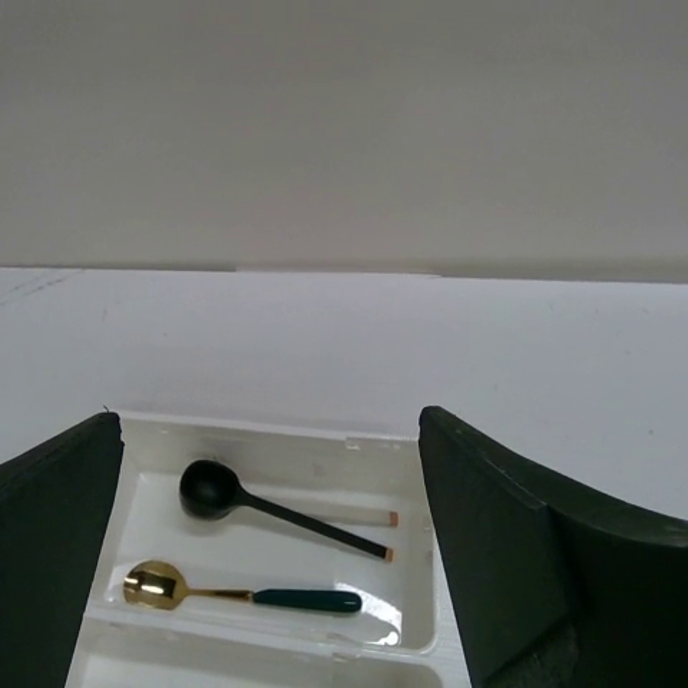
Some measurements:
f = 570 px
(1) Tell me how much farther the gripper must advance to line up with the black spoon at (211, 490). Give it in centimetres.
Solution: 11.8 centimetres
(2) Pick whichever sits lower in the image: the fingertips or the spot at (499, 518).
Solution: the spot at (499, 518)
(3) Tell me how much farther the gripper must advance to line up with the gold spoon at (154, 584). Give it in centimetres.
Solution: 5.7 centimetres
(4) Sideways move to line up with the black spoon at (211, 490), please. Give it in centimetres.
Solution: 5.5 centimetres left
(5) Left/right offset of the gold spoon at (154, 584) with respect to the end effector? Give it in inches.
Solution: 3.8 inches left
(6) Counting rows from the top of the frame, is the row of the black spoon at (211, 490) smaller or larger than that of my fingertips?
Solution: larger
